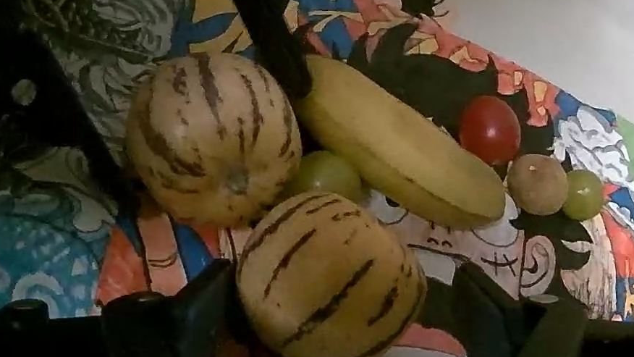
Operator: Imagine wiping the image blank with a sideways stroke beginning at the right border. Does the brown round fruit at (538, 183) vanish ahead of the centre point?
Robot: Yes.
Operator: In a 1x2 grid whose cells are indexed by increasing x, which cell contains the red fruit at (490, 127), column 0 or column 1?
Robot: Column 1.
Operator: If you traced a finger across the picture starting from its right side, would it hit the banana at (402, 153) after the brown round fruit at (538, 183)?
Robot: Yes.
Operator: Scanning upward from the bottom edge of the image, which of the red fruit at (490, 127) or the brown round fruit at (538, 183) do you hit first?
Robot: The brown round fruit.
